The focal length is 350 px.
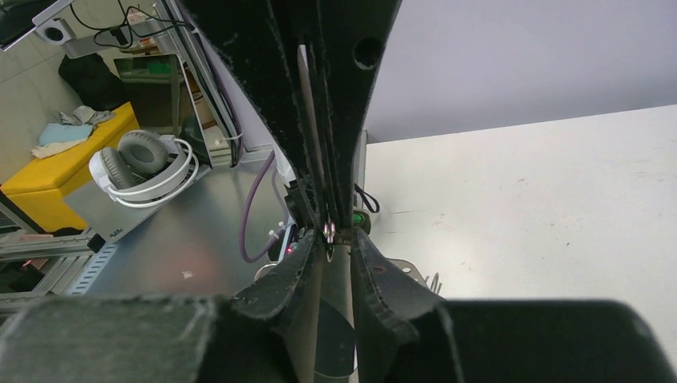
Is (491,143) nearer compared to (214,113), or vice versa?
(491,143)

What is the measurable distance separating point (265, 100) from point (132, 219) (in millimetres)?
679

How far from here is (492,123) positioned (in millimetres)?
706

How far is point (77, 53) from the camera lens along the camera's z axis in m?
0.64

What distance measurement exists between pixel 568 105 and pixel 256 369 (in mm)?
793

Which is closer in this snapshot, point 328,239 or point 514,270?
point 328,239

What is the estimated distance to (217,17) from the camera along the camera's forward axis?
8.0 centimetres

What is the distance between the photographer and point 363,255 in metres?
0.11

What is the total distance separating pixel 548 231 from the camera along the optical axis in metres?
0.46

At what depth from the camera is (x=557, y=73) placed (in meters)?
0.63

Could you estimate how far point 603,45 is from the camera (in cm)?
58.8

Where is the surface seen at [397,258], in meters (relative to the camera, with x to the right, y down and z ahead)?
(0.082, 0.089, 0.481)

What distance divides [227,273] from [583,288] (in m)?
0.48

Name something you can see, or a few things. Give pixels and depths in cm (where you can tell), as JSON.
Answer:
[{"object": "keyring", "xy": [330, 232]}, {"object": "yellow seat", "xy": [56, 171], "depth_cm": 192.6}]

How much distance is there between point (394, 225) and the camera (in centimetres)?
52.9

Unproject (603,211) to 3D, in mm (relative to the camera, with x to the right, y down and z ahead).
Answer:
(359, 24, 462)

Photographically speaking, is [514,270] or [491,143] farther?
[491,143]

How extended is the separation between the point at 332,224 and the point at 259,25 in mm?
83
